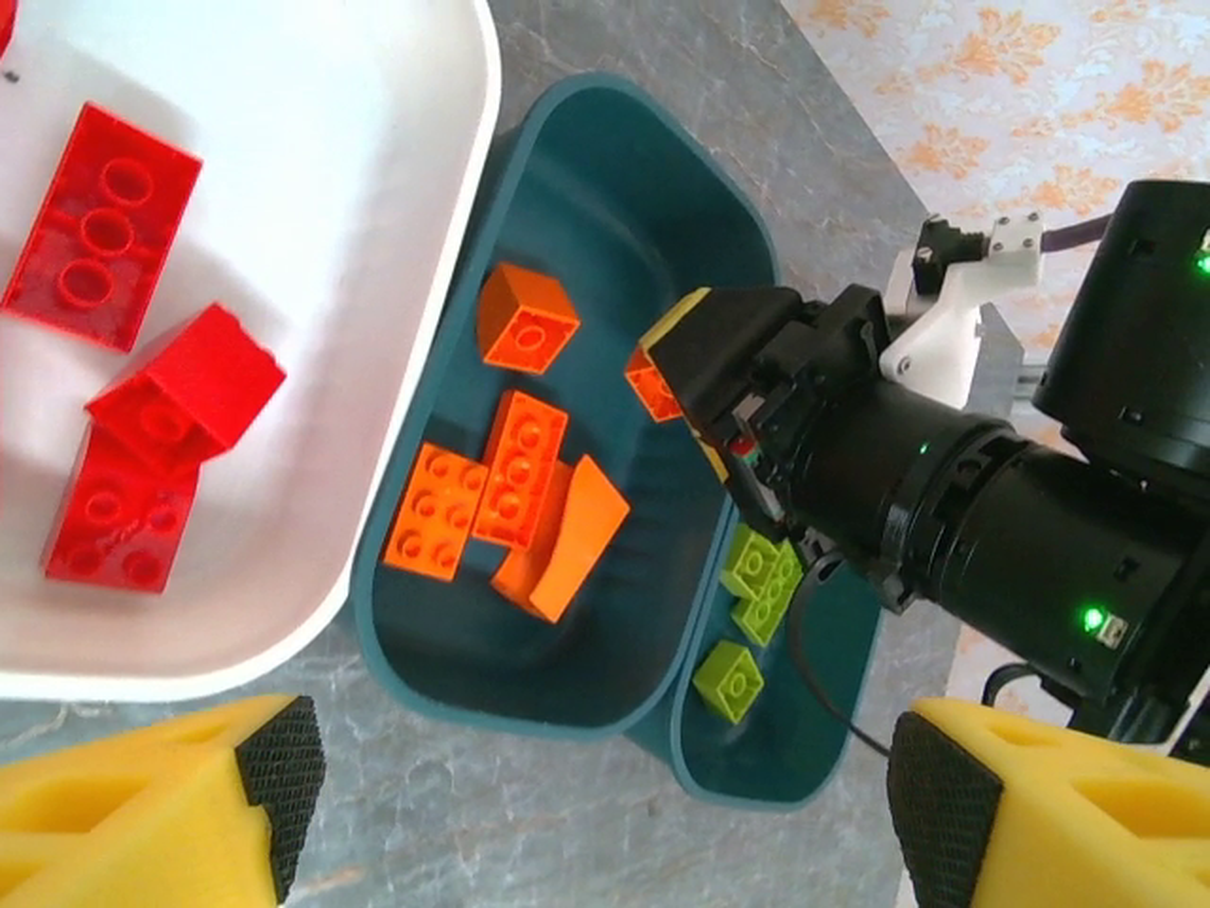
Prompt: I need to know which is nearer the camera, the white tub or the orange brick at pixel <526, 430>.
Response: white tub

Prompt: Measure the orange brick at pixel <526, 430> to the white tub at pixel <337, 122>, straight line. (in inches) Round it.
Response: 6

Prompt: Looking at this photo, is the orange lego at pixel <526, 313> or the lime green brick at pixel <728, 681> farther from where the picture was taken?
Response: lime green brick

